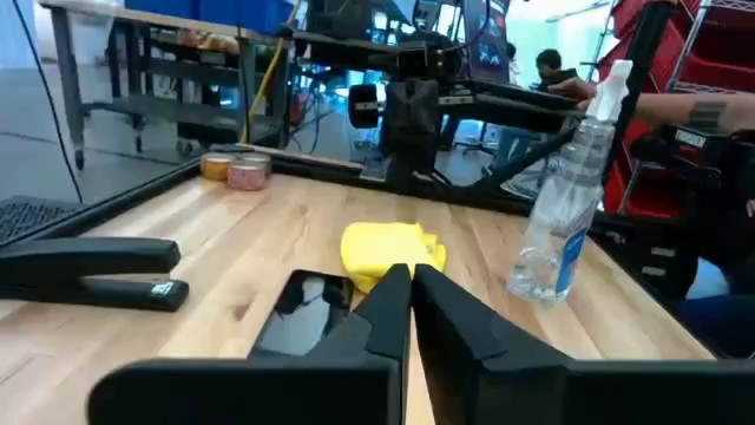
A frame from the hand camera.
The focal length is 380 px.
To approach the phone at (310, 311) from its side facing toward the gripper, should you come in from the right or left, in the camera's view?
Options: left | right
right
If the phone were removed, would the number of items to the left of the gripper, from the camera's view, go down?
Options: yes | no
yes
